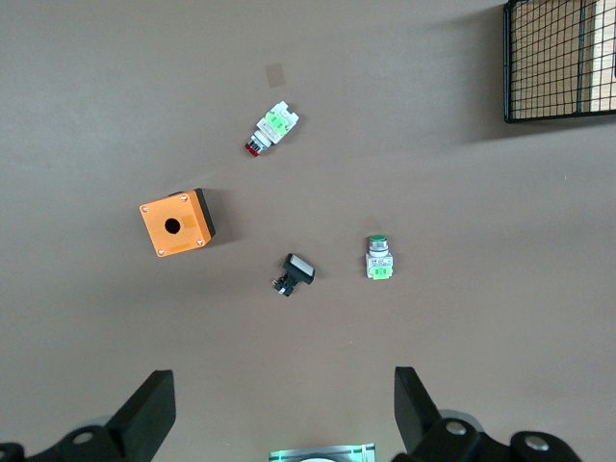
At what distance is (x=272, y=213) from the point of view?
0.574 meters

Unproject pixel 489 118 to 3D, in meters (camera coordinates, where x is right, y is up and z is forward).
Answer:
(0.259, 0.169, 0.539)

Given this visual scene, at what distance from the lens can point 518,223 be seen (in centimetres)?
57.8

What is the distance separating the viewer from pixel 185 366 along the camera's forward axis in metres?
0.642

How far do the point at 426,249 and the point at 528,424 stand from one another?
395mm

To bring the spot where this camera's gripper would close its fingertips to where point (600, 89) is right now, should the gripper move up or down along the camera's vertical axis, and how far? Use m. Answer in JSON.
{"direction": "up", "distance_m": 0.210}

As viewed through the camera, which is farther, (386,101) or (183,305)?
(183,305)

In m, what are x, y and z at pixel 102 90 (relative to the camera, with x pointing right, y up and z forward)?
(-0.298, 0.206, 0.529)

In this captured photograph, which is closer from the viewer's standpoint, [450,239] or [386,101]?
[386,101]

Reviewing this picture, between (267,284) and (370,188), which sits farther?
(267,284)

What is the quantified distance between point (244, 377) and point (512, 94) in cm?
61.2

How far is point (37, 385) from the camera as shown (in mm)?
650

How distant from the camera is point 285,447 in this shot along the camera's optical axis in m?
0.685

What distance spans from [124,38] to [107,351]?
0.497 m

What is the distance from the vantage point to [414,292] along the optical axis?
607mm

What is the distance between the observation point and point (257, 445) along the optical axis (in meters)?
0.684

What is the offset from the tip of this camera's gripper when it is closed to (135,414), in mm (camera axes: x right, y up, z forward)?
(-45, 5, -47)

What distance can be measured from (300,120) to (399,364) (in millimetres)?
435

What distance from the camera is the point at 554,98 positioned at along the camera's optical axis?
1.431 ft

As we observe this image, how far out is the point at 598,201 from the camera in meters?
0.569

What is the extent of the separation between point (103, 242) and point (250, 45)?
1.226 ft

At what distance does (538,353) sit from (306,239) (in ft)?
1.467

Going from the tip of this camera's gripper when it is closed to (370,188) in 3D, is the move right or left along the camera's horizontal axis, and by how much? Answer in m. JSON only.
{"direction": "right", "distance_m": 0.100}

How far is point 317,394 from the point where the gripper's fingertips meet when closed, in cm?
53.9

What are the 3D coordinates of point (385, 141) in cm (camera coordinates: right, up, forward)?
(10.9, 13.7, 54.7)

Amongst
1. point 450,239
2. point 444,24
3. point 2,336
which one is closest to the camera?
point 444,24

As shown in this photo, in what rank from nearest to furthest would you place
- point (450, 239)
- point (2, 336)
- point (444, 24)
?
point (444, 24), point (450, 239), point (2, 336)
